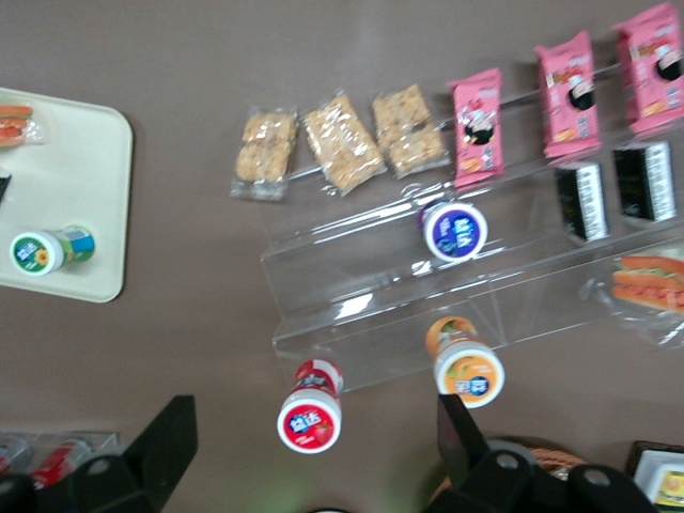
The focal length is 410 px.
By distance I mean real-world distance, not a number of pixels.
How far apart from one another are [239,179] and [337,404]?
11.52 inches

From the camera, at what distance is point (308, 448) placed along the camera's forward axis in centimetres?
36.0

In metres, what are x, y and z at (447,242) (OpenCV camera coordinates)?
(0.092, -0.014, 0.379)

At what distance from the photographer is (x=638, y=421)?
591mm

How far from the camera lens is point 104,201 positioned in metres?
0.559

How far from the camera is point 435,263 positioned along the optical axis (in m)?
0.557

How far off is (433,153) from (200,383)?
461 millimetres

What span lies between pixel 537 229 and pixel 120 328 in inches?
23.67

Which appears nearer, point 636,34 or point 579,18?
point 636,34

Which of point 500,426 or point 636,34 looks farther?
point 500,426

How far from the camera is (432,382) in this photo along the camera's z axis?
0.593 m

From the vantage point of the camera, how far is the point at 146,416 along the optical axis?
0.624m

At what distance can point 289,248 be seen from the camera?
55.9 centimetres

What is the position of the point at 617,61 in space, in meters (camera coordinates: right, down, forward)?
(0.329, -0.238, 0.495)

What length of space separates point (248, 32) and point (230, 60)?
0.040 metres

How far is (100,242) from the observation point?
570mm

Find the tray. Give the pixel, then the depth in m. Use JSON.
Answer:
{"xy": [90, 171], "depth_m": 0.551}

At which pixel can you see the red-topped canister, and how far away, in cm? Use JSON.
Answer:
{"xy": [310, 416], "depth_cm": 35.2}

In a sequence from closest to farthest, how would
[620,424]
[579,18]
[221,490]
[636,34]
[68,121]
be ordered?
[636,34]
[579,18]
[68,121]
[620,424]
[221,490]
